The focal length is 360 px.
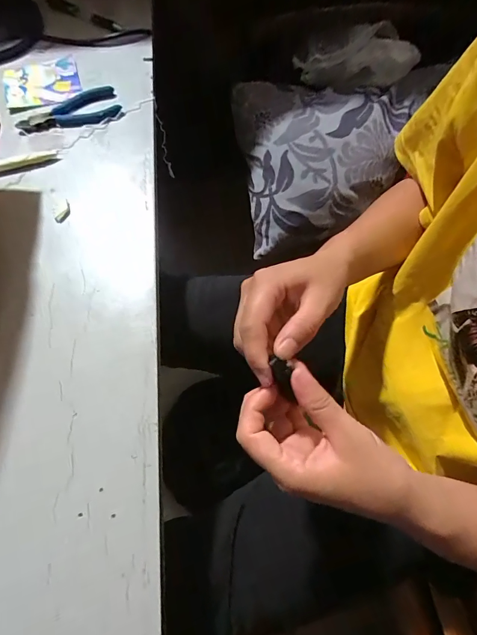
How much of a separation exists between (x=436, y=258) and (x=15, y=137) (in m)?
0.49

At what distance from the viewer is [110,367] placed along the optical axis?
0.34 meters

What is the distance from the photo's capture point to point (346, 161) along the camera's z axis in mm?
582

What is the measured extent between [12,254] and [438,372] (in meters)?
0.44

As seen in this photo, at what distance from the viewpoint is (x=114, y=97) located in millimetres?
483

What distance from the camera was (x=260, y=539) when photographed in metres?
0.40

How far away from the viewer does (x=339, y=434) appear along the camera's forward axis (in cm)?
22.7

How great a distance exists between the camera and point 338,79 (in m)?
0.65

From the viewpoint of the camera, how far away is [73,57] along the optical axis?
510 millimetres

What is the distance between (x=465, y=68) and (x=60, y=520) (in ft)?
1.62

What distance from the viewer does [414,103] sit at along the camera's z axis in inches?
23.99

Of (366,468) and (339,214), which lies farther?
(339,214)

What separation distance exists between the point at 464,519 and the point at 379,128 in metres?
0.58

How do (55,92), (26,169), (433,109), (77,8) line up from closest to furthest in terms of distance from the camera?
1. (433,109)
2. (26,169)
3. (55,92)
4. (77,8)

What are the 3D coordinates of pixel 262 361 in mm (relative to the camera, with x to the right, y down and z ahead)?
(16, 29, 237)

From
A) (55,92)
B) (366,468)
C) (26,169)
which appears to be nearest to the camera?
(366,468)

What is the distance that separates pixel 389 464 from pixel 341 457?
0.03 m

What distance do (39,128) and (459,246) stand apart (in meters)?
0.49

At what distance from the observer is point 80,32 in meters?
0.53

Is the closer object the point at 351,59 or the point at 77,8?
the point at 77,8

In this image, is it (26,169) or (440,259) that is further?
(26,169)

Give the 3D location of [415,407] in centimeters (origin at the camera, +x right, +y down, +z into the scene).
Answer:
(17.0, 8.6, 34.5)

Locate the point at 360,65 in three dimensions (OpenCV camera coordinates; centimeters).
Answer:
(21.4, -44.5, 63.2)
